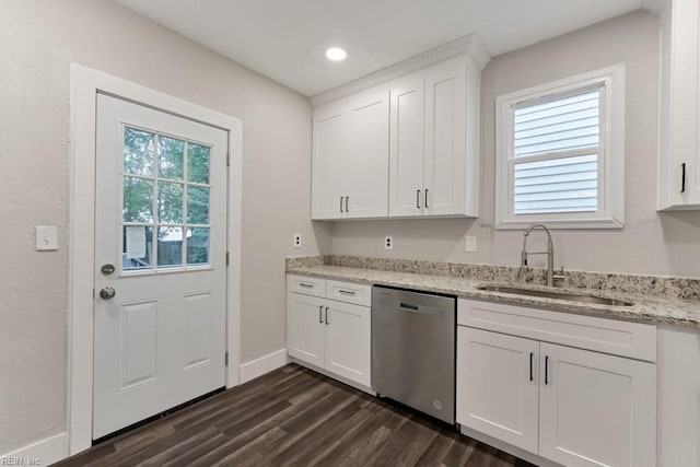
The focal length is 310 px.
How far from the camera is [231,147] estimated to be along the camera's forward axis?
2434mm

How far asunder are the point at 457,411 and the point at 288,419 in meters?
1.09

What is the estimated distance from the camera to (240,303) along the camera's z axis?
2.51m

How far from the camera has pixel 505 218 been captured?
2.29 metres

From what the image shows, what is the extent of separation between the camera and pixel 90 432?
1.74 m

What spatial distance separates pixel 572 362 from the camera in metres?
1.54

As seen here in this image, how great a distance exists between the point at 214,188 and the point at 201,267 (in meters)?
0.60

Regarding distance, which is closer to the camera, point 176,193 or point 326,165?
point 176,193

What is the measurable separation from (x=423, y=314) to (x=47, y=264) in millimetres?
2139

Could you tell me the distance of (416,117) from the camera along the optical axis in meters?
2.43

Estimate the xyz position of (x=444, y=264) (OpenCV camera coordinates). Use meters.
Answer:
(0.78, 0.25, 2.56)

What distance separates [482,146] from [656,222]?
3.78 feet

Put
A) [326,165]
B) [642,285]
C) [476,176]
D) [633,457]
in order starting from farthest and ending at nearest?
1. [326,165]
2. [476,176]
3. [642,285]
4. [633,457]

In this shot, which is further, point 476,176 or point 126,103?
point 476,176

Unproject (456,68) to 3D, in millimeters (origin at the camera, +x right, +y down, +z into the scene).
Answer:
(765, -1185, 2219)

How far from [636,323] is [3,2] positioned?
3330mm

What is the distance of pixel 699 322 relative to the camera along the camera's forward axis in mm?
1264

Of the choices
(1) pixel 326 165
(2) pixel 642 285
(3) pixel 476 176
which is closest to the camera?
(2) pixel 642 285

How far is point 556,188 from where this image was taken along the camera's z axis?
2.12m

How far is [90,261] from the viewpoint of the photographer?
1.75 metres

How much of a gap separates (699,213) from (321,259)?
2749mm

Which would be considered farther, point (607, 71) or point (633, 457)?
point (607, 71)

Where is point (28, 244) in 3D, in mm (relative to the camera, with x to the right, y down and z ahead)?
(-1629, 55, 1569)
